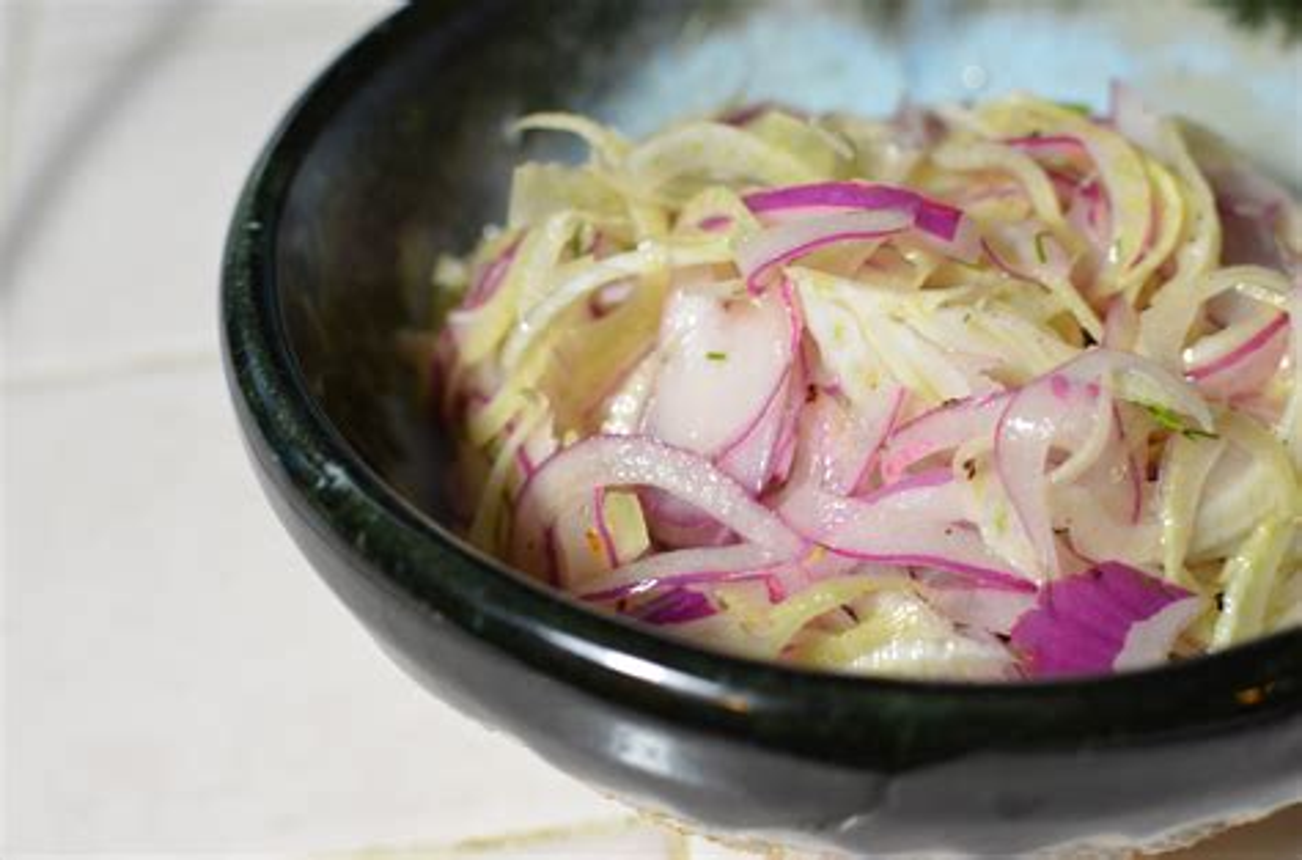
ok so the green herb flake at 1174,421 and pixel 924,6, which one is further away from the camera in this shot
Pixel 924,6.
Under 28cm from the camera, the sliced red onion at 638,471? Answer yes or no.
No.
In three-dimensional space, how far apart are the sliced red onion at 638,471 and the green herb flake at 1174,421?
8.2cm.
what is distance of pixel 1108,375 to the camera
40.4cm.
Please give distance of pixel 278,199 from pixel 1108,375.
13.9cm.
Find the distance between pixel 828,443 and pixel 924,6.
13.9cm.
